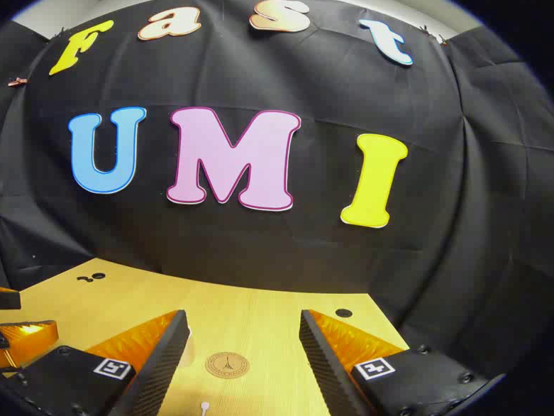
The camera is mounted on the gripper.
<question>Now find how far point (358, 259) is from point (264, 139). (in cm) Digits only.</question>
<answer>50</answer>
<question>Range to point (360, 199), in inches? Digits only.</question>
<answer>25</answer>
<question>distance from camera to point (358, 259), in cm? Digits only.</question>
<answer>69</answer>
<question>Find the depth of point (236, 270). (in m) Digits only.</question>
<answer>0.68</answer>
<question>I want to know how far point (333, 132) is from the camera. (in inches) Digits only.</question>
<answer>24</answer>
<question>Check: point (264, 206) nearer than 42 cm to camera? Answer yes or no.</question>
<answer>No</answer>
